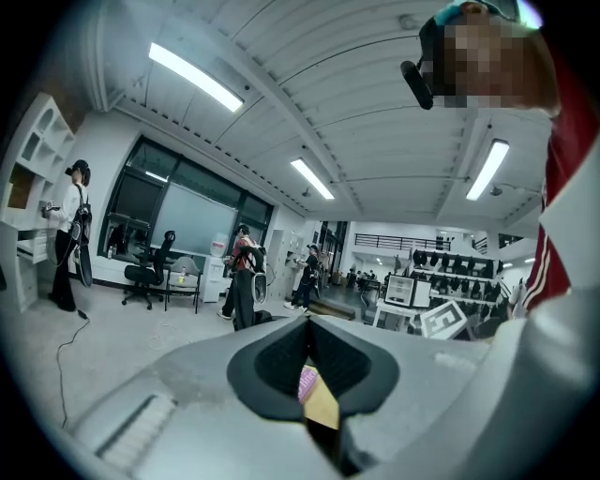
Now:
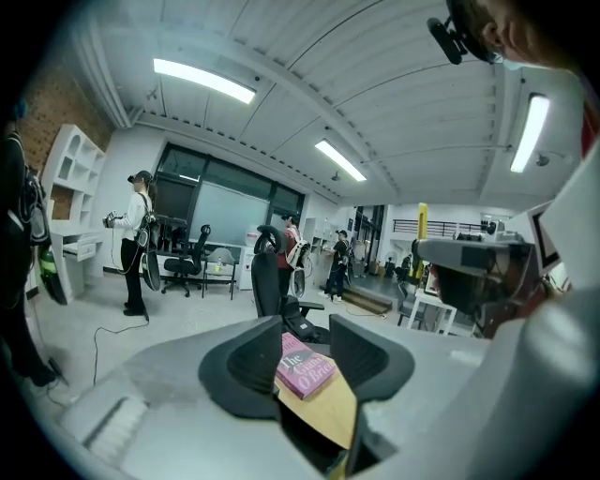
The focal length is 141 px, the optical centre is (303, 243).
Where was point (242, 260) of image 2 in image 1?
[206, 270]
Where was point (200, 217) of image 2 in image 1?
[164, 220]
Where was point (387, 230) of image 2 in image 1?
[349, 243]
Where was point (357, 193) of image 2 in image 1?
[324, 209]
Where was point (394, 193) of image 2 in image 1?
[358, 211]
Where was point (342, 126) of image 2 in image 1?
[318, 147]
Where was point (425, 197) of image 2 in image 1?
[386, 216]
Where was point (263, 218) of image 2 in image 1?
[230, 227]
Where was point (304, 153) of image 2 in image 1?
[278, 167]
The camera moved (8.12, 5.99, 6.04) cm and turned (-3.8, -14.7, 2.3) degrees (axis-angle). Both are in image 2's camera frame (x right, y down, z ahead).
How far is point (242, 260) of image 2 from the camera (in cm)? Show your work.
Match in image 1: (206, 270)
Lens distortion: too large to triangulate
Depth by eye ≈ 256.3 cm
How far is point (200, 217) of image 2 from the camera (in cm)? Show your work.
Match in image 1: (164, 220)
Lens distortion: too large to triangulate
Depth by eye ≈ 244.7 cm
